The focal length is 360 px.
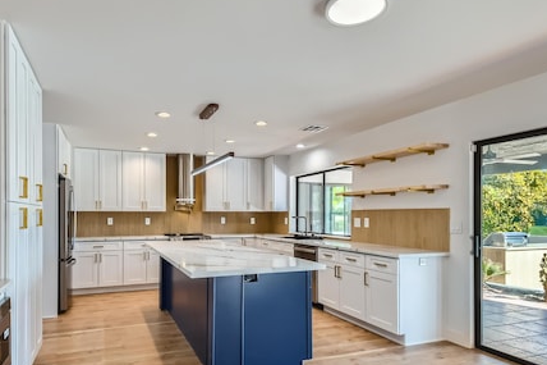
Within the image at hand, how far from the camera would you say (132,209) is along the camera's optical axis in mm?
6076

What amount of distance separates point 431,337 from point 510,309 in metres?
0.75

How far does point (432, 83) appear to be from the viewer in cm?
339

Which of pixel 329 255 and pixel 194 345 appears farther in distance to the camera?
pixel 329 255

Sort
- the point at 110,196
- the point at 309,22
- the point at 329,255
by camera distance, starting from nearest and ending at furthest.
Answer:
the point at 309,22
the point at 329,255
the point at 110,196

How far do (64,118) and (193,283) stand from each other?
8.60 ft

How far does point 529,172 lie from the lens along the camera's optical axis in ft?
11.1

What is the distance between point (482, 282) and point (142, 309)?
13.0 ft

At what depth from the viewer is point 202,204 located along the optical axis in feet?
22.4

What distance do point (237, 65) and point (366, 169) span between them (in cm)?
280

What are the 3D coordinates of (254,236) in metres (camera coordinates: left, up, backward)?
(0.37, -1.01, -6.57)

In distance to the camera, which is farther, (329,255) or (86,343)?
(329,255)

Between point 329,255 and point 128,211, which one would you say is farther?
point 128,211

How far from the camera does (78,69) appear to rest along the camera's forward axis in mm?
2802

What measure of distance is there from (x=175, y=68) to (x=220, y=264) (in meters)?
1.57

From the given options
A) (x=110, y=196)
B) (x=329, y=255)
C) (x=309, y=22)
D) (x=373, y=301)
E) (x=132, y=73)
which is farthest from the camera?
(x=110, y=196)

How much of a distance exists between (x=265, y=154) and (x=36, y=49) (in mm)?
4724

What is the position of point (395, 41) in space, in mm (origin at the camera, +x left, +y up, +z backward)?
(-786, 916, -2566)

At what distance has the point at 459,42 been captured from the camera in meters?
2.63

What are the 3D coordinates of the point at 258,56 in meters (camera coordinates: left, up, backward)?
(0.12, 0.90, -2.72)

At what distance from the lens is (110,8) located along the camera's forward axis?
2023 millimetres

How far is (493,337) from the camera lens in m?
3.50

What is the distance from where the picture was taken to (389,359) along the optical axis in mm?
3228
